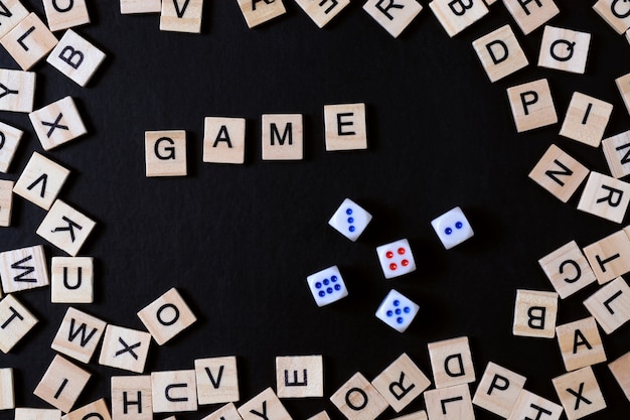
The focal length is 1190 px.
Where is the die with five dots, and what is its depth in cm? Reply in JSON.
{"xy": [397, 310], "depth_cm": 51.6}
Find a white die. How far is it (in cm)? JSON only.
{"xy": [452, 228], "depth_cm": 51.3}
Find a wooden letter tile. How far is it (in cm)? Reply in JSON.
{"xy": [401, 383], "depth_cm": 52.4}
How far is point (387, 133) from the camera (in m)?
0.521
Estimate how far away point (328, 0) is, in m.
0.517
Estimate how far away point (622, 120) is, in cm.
51.9
